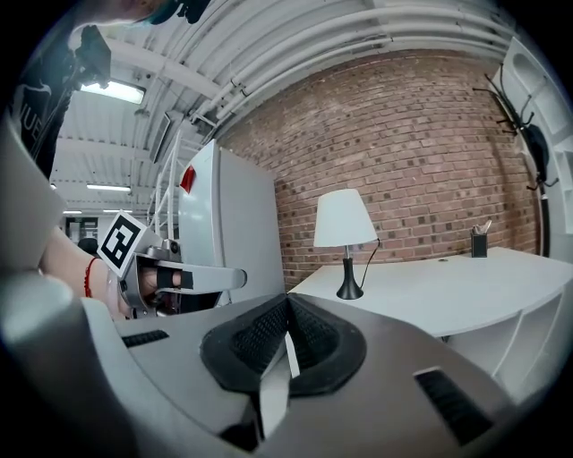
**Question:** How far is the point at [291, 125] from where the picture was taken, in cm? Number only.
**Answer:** 106.5

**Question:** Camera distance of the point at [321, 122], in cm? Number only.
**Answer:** 91.3

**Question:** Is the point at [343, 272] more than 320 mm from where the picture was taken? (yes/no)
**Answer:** yes

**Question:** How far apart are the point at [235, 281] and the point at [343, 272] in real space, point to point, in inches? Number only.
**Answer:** 27.6

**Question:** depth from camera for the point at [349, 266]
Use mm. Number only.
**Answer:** 442

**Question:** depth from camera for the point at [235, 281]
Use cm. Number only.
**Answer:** 15.2

